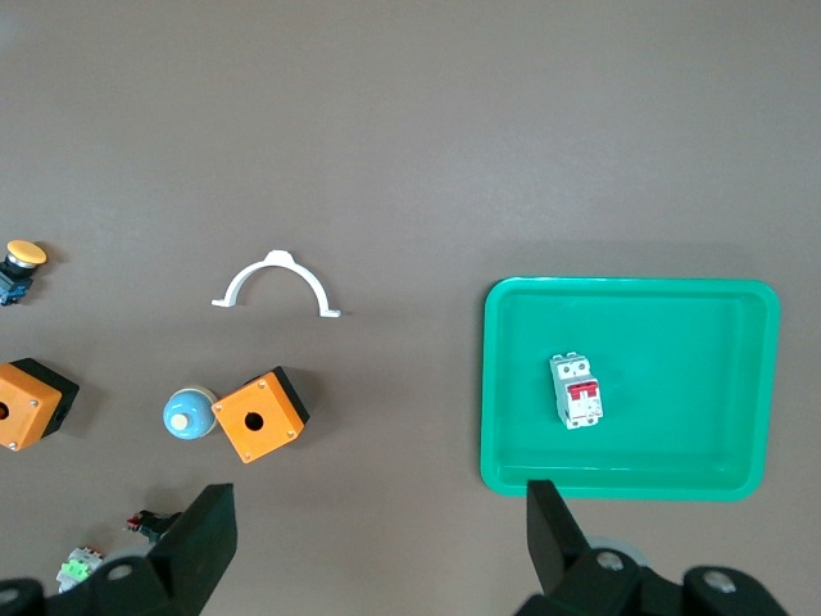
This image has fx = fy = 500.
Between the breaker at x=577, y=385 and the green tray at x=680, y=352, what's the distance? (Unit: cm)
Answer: ~15.2 cm
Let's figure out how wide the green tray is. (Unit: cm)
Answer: Looks like 32.3 cm.
